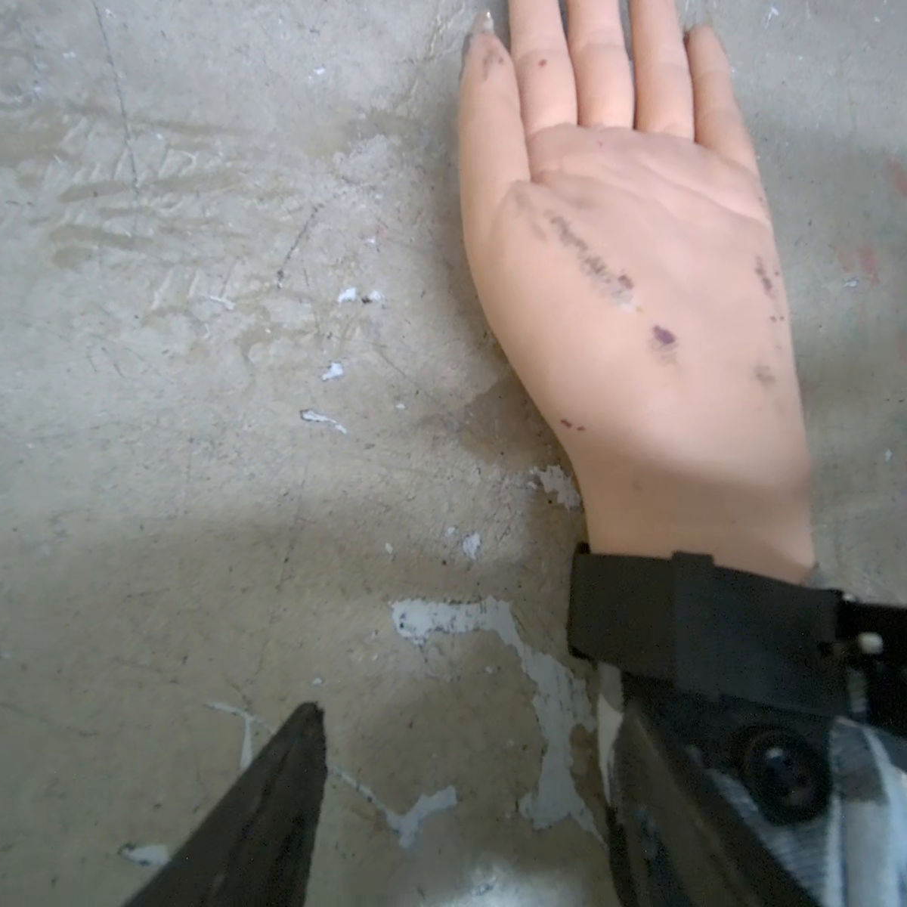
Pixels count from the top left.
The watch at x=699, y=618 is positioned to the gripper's right.
